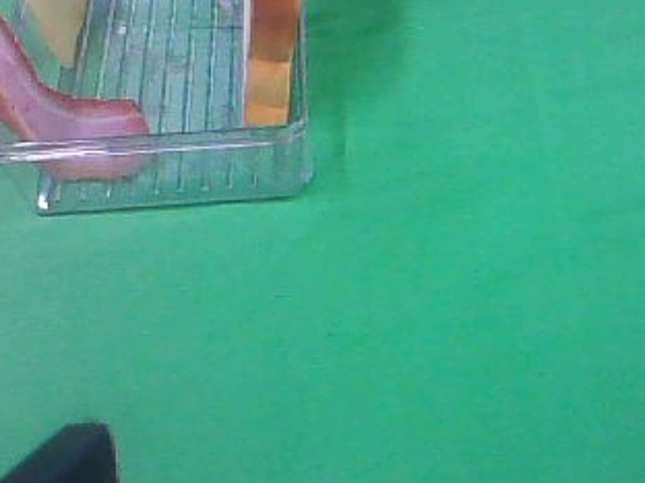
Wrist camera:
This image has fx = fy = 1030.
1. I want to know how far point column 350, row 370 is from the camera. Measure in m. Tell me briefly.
Seen from the camera, point column 350, row 370 lies at a depth of 0.405m.
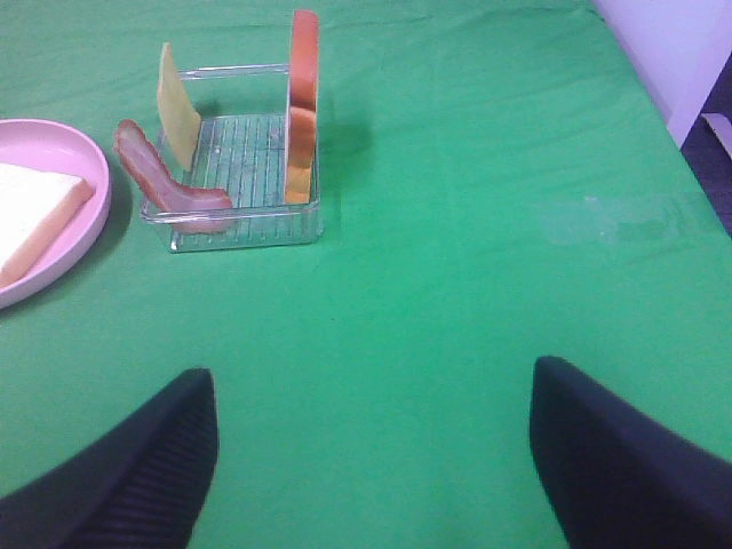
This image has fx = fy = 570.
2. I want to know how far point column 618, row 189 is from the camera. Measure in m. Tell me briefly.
Seen from the camera, point column 618, row 189 lies at a depth of 0.492m.
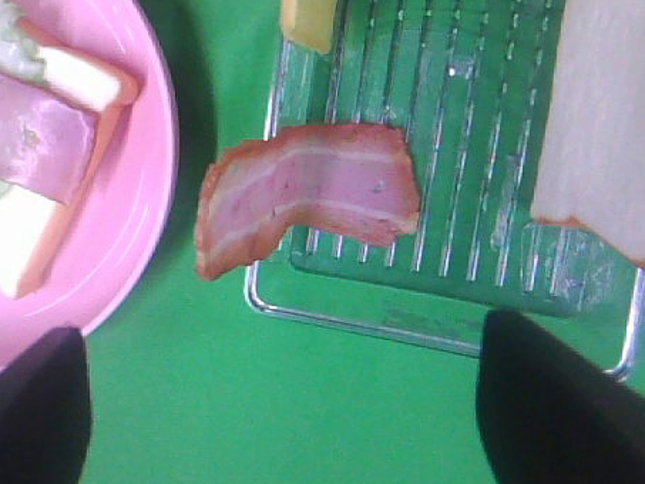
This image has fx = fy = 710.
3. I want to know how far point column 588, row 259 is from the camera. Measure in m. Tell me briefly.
Seen from the camera, point column 588, row 259 lies at a depth of 0.291m.
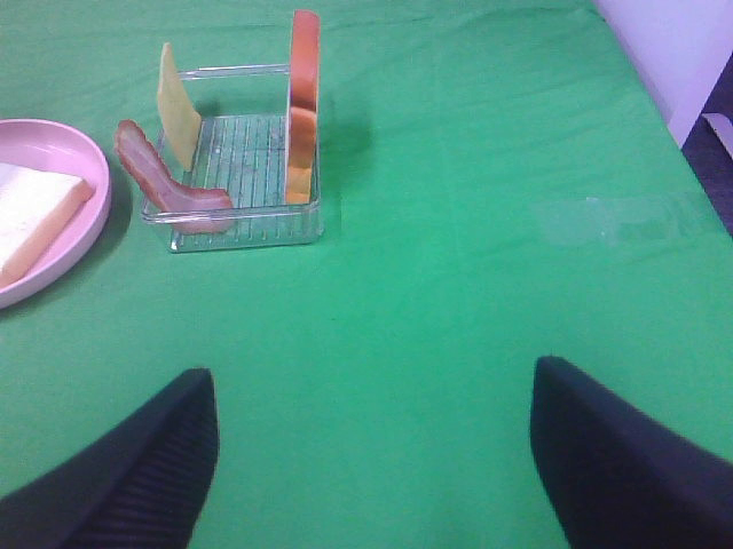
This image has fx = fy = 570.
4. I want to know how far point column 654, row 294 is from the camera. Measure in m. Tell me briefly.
Seen from the camera, point column 654, row 294 lies at a depth of 0.423m.
